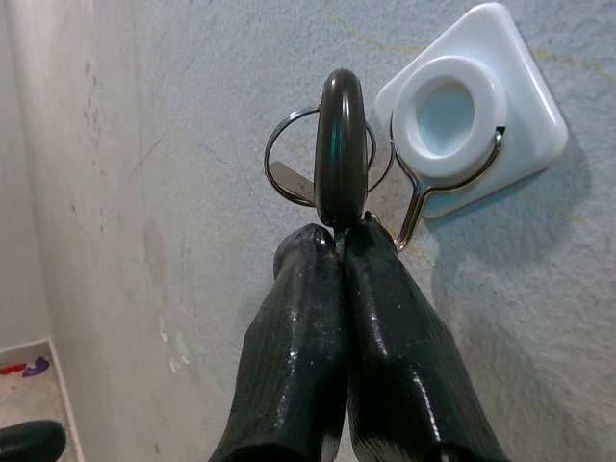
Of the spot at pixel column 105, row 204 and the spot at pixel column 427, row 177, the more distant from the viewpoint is the spot at pixel column 105, row 204.
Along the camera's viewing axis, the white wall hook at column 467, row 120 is 4 inches out.
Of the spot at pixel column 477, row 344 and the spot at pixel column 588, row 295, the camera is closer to the spot at pixel column 588, row 295.
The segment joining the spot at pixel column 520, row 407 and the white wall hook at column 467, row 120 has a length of 3 inches.
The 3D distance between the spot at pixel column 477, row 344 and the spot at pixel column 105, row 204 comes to 17 inches.
